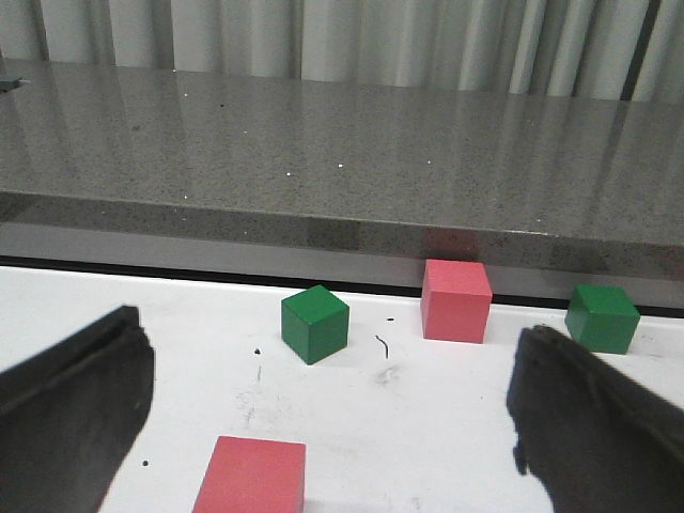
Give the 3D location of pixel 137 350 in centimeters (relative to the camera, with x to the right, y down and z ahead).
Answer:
(-3.7, 2.1, 9.5)

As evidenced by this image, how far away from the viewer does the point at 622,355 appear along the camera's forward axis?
1.732 feet

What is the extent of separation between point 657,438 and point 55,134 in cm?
83.3

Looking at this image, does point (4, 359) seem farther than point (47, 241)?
No

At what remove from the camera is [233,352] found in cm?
50.8

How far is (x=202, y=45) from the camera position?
112.4 centimetres

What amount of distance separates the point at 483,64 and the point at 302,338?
844mm

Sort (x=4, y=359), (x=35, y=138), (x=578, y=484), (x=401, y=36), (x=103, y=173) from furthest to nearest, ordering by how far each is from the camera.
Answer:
(x=401, y=36) → (x=35, y=138) → (x=103, y=173) → (x=4, y=359) → (x=578, y=484)

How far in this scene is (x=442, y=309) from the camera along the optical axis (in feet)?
1.701

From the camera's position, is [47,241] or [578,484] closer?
[578,484]

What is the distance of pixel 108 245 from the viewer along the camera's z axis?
0.606m

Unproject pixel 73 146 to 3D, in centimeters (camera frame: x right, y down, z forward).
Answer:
(-36.3, -11.5, 71.1)

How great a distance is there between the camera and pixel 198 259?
60.6cm

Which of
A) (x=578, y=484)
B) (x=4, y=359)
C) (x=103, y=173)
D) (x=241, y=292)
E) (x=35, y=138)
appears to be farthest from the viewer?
(x=35, y=138)

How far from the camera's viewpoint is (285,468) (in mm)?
329

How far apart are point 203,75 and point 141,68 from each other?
0.475 ft

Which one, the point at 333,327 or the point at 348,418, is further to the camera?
the point at 333,327

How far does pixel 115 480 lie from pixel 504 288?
42.0 cm

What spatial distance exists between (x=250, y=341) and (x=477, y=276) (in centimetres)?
23.8

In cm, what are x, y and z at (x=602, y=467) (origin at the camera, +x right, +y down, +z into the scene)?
(3.9, 3.5, 7.9)

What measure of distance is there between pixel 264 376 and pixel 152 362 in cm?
39.7

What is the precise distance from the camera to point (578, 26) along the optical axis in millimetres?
1059

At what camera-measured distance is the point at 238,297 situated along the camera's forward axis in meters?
0.585
